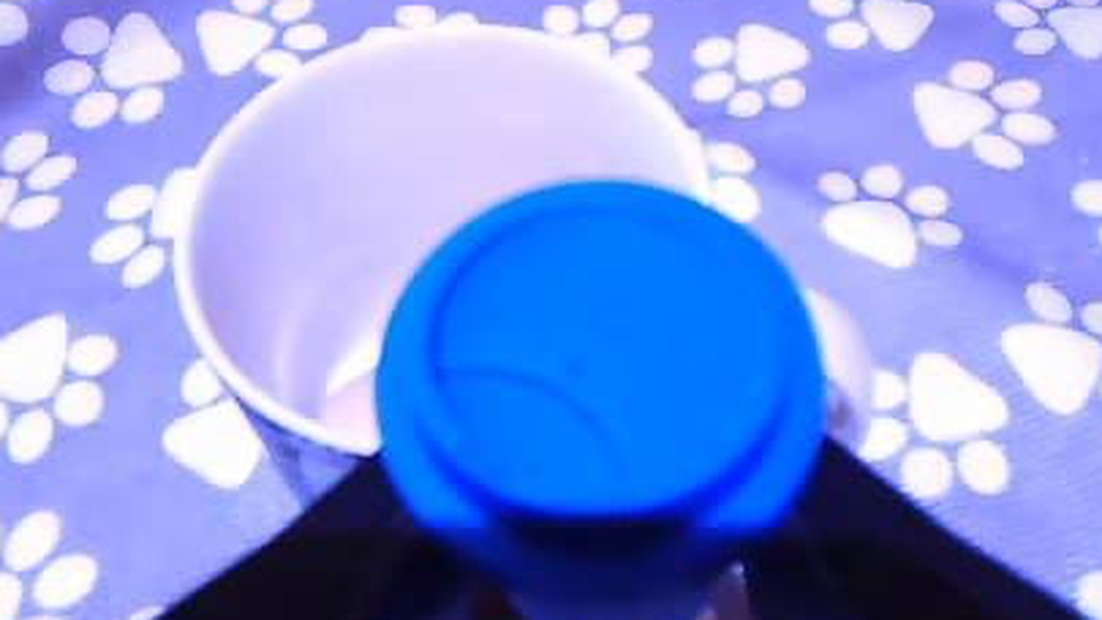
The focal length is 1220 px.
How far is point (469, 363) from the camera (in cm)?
9.2
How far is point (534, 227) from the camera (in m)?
0.100
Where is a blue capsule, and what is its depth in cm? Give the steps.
Pixel: (599, 395)
Endpoints: (435, 247), (762, 531)
Span in pixels = sqrt((762 - 435)^2 + (531 - 247)^2) = 433 px
Physical span ≈ 3.3 cm
Distance = focal length * physical span / span in pixels = 1220 * 3.3 / 433 = 9.3 cm
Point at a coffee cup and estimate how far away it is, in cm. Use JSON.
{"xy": [409, 218], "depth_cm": 23.2}
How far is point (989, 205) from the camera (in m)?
0.281
